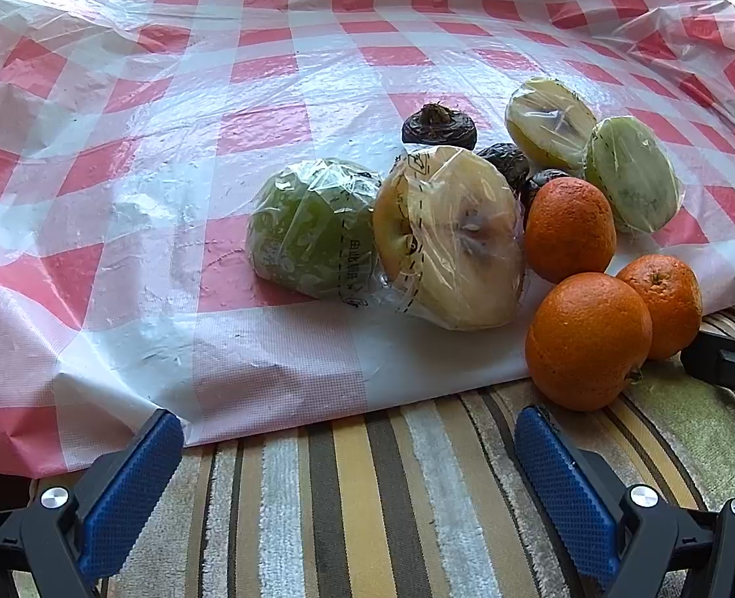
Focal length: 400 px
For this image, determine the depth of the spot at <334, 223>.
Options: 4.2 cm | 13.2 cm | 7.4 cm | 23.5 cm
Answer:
13.2 cm
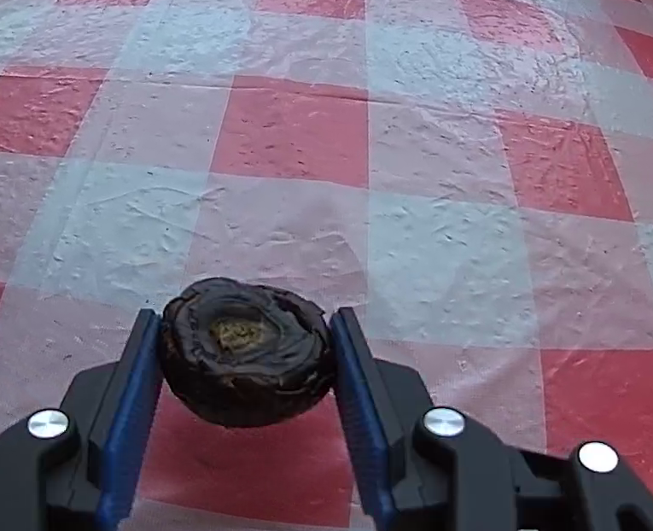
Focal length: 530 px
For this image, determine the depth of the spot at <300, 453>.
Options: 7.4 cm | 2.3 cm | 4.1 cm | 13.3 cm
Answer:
13.3 cm
